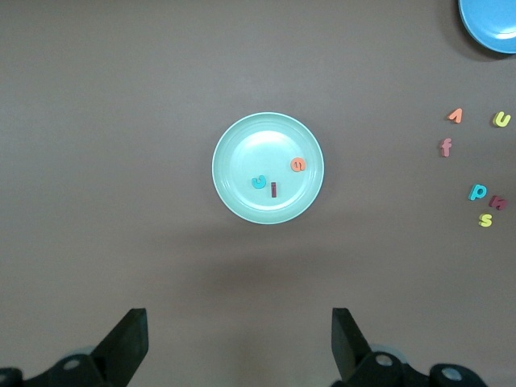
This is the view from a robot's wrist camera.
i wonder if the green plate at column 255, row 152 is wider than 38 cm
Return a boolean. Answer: False
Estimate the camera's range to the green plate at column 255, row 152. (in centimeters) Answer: It's about 56.7 cm away.
